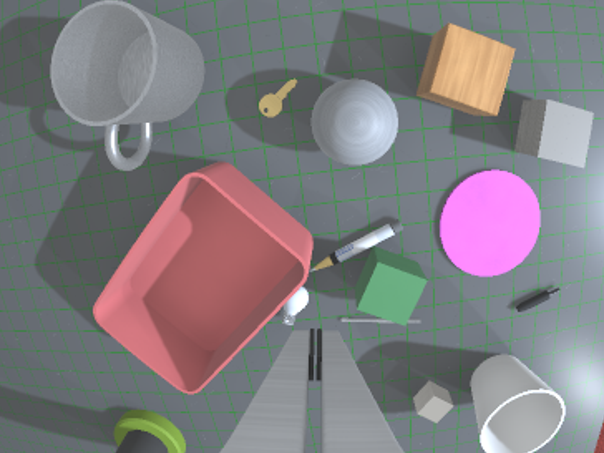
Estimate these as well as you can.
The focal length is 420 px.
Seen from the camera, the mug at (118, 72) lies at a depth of 35 cm.
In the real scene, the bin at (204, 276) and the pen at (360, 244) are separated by 15 cm, point to point.
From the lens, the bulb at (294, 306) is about 37 cm away.
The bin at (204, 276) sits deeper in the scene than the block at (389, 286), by 6 cm.
